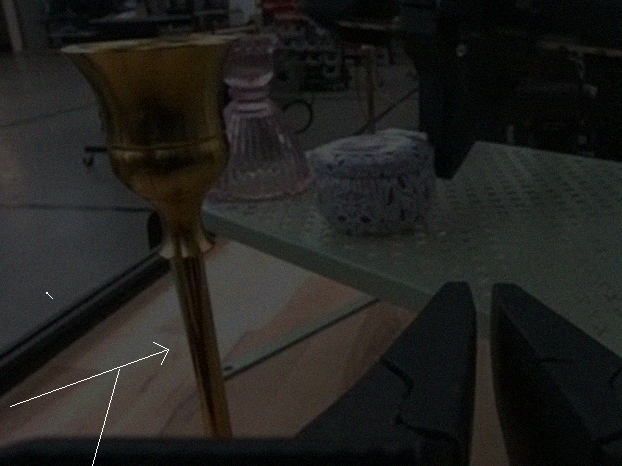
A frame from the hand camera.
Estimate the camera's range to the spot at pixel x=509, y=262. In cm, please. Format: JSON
{"estimate_cm": 26.3}
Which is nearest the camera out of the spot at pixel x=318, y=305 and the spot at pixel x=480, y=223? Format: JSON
{"estimate": "spot at pixel x=480, y=223"}
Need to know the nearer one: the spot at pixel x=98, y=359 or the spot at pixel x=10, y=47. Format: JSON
{"estimate": "spot at pixel x=98, y=359"}
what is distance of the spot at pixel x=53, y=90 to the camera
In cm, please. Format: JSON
{"estimate_cm": 510.9}
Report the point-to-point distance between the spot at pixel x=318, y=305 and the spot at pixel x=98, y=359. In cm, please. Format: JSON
{"estimate_cm": 17.1}
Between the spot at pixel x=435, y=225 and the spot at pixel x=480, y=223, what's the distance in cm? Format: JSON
{"estimate_cm": 2.2}
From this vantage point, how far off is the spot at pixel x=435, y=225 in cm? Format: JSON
{"estimate_cm": 31.2}
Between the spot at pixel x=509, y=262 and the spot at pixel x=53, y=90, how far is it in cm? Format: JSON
{"estimate_cm": 535.1}
